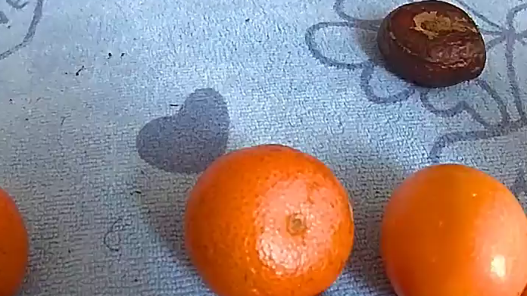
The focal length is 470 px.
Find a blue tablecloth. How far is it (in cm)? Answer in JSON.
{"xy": [158, 23], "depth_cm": 18.4}
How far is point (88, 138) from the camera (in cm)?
14.9
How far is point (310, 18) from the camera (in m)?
0.185
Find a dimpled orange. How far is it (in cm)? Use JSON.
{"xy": [269, 228], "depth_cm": 9.4}
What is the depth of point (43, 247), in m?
0.125
